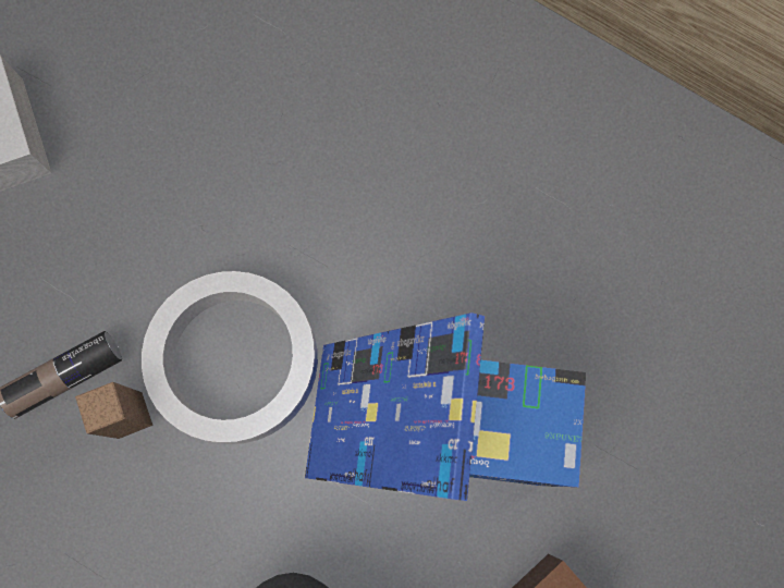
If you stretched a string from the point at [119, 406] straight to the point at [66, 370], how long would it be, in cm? 6.0 cm
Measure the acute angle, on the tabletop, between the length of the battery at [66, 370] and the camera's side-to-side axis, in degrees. 30 deg
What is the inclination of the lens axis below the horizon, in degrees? 77 deg
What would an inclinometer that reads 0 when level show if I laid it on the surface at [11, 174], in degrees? 90 deg
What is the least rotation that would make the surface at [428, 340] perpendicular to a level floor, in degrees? 29 deg
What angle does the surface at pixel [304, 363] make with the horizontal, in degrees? 0 deg
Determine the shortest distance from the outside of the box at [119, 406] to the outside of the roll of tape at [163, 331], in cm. 0.9 cm
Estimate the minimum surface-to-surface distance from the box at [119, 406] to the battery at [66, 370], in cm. 1.8 cm
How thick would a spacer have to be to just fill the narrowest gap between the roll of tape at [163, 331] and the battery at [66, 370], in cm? 1.7 cm
